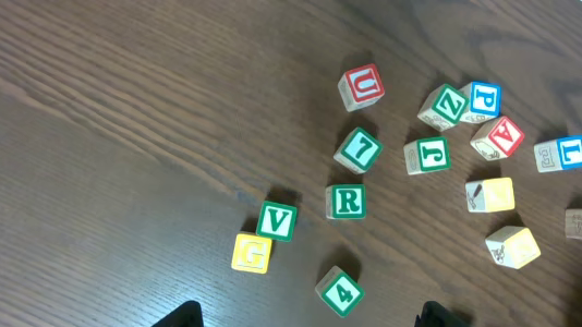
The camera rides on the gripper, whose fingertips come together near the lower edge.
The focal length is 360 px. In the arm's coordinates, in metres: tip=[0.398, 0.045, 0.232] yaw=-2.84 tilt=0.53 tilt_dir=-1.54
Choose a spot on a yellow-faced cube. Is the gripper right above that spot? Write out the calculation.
Yellow-faced cube: at (251, 254)
Going straight down, the gripper lands at: (268, 249)
Error right in the picture ≈ -0.014 m
Error up in the picture ≈ -0.004 m
Picture right, in the arm's axes = (cos(yaw), sin(yaw)) = (cos(-2.84), sin(-2.84)) = (-0.955, -0.297)
Picture up, in the arm's axes = (-sin(yaw), cos(yaw)) = (0.297, -0.955)
Move = error right * picture right + error up * picture up = -0.014 * (-0.955, -0.297) + (-0.004) * (0.297, -0.955) = (0.012, 0.008) m
Target = tip + move = (0.398, 0.045) + (0.012, 0.008) = (0.410, 0.053) m
Length of the move = sqrt(0.012^2 + 0.008^2) = 0.014 m
Lined up (within 0.02 m)? 0.014 < 0.02, so yes
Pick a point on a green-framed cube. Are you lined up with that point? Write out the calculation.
Green-framed cube: at (279, 214)
Going straight down, the gripper lands at: (268, 249)
Error right in the picture ≈ 0.009 m
Error up in the picture ≈ 0.030 m
Picture right, in the arm's axes = (cos(yaw), sin(yaw)) = (cos(-2.84), sin(-2.84)) = (-0.955, -0.297)
Picture up, in the arm's axes = (-sin(yaw), cos(yaw)) = (0.297, -0.955)
Move = error right * picture right + error up * picture up = 0.009 * (-0.955, -0.297) + 0.030 * (0.297, -0.955) = (0.000, -0.031) m
Target = tip + move = (0.398, 0.045) + (0.000, -0.031) = (0.398, 0.014) m
Length of the move = sqrt(0.000^2 + (-0.031)^2) = 0.031 m
Lined up (within 0.02 m)? 0.031 >= 0.02, so no
